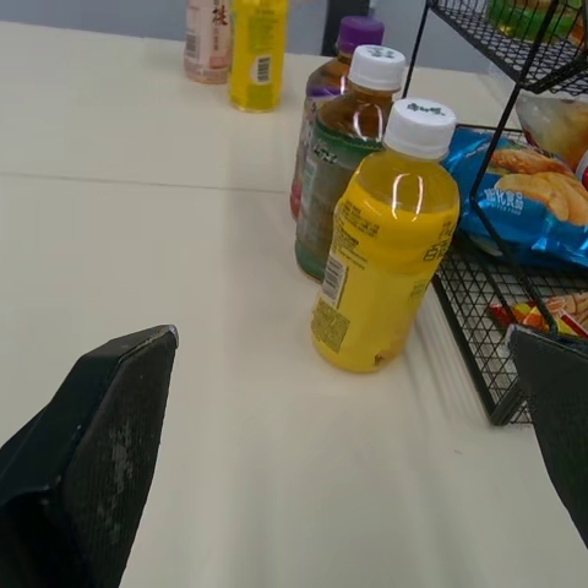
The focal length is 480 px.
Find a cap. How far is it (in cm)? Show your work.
Pixel: (419, 131)
Opposite edges: (388, 118), (451, 138)
Apparent span = sqrt((451 - 388)**2 + (138 - 118)**2) = 66 px
True span ~ 3.0 cm
Depth = focal length * true span / apparent span = 480 * 3.0 / 66 = 21.8 cm
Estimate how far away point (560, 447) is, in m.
0.08
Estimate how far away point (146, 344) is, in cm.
8.5
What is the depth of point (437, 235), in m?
0.24
